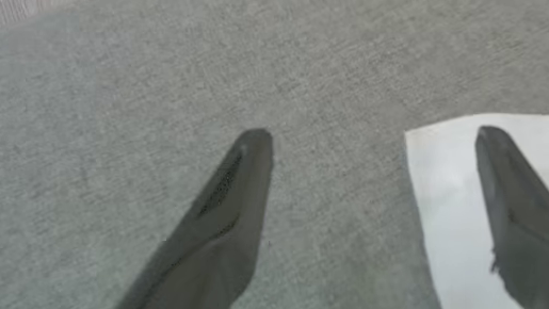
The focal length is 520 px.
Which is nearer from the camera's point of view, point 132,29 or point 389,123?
point 389,123

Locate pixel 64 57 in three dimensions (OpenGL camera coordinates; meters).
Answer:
(-0.064, 0.031, -0.171)

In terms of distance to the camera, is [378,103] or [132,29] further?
[132,29]

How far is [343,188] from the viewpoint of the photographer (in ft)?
0.445

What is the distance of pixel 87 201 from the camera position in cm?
14.5

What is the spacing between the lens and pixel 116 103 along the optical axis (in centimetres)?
15.7

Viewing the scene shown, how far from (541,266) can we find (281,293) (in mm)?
69

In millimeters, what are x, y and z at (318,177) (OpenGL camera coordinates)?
(12, -6, -138)

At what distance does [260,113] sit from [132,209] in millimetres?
41

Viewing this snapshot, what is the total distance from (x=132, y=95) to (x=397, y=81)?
76 mm

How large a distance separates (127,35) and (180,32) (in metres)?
0.017

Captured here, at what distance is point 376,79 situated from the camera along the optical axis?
0.145m

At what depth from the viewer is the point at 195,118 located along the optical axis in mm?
149

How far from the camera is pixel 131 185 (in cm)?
14.5

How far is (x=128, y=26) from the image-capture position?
17.2cm

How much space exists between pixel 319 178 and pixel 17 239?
0.077m

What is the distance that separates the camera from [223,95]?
15.1 cm

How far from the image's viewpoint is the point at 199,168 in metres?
0.143

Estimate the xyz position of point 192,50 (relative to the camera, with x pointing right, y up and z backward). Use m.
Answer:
(-0.024, 0.032, -0.161)

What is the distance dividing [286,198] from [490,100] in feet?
0.206
